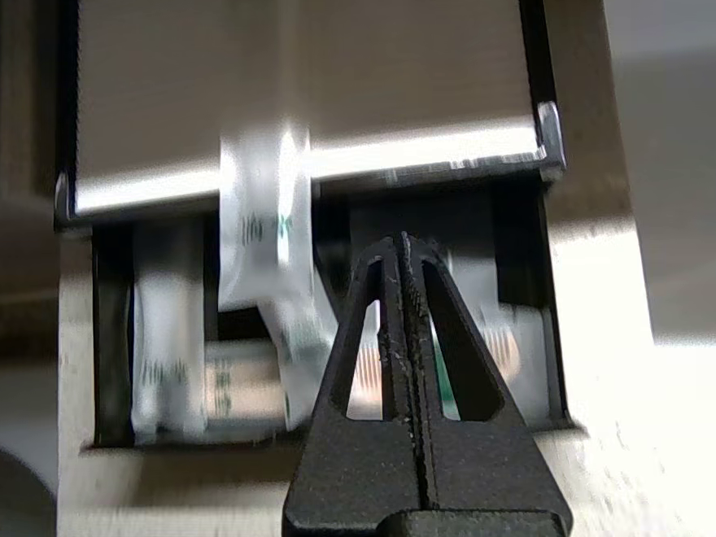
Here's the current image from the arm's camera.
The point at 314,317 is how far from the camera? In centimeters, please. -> approximately 24 centimeters
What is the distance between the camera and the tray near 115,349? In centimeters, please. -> approximately 25 centimeters
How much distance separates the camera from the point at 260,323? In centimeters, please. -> approximately 26 centimeters
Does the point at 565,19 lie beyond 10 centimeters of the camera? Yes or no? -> yes
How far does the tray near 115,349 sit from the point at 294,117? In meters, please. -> approximately 0.14 meters
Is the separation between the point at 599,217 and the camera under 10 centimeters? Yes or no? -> no
